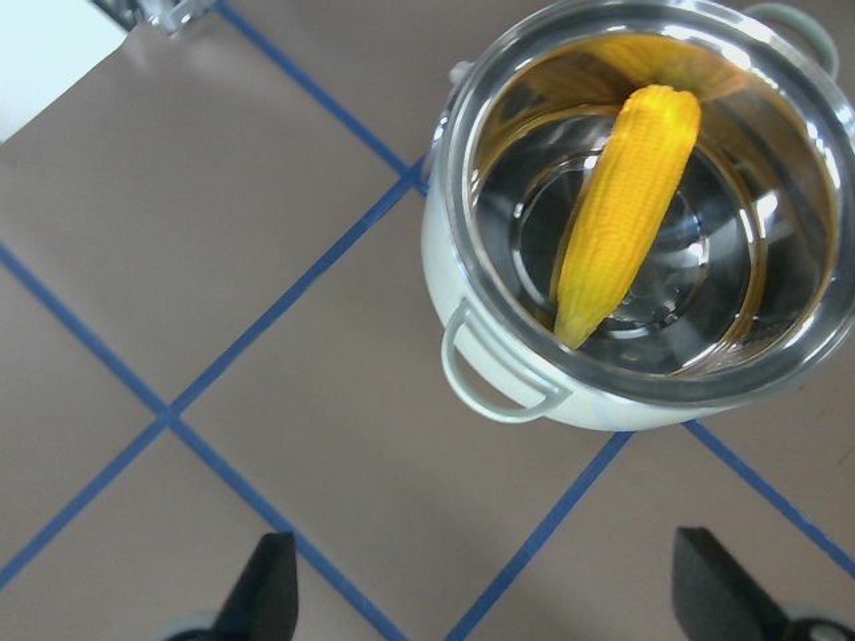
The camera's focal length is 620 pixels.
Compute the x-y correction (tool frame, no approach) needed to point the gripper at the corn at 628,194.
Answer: 10.6 centimeters to the right, then 11.2 centimeters up.
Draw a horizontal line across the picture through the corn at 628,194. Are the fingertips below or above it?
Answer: Below.
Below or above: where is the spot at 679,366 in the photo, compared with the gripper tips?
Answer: Above.
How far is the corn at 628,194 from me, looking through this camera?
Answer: Approximately 37.1 centimeters.
